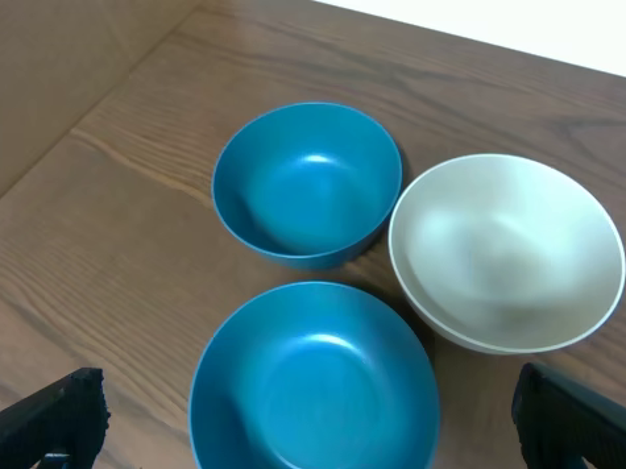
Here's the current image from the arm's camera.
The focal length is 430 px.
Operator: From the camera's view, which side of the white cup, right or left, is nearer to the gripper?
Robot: Left.
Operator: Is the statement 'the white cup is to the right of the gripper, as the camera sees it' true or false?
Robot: True.
